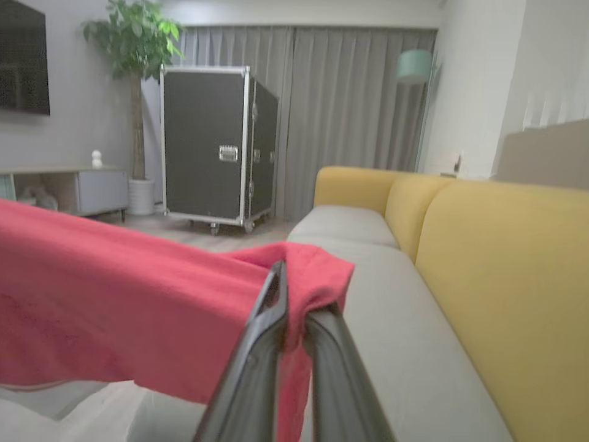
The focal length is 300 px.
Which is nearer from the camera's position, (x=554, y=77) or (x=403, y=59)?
(x=554, y=77)

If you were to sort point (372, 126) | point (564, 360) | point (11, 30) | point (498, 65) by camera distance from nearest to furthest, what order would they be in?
point (564, 360), point (498, 65), point (11, 30), point (372, 126)

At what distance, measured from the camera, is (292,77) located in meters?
3.381

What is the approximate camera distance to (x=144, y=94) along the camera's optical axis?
3188 mm

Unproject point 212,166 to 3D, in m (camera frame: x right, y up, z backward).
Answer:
(-0.665, 0.437, -2.485)

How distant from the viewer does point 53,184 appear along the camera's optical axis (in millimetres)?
2301

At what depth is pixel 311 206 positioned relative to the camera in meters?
3.550

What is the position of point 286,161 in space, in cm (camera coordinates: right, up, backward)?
(-9.7, 67.4, -353.0)

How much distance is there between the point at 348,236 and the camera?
4.783 ft

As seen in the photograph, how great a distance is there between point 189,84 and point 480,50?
1979 millimetres

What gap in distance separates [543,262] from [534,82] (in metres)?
1.261

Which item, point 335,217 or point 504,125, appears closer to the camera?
point 504,125

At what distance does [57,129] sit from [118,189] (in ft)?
2.059

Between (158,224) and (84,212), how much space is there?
602mm

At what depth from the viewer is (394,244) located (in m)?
1.489

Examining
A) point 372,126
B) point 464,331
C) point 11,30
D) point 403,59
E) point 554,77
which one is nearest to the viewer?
point 464,331

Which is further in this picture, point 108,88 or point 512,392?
point 108,88

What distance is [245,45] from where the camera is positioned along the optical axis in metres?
3.407

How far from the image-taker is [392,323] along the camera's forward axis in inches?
25.46

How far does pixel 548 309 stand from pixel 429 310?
324mm

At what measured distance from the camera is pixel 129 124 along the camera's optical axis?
3.199 metres

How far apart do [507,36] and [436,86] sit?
1.422 meters

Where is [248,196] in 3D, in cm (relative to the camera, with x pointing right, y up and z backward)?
(-38.9, 20.3, -258.5)
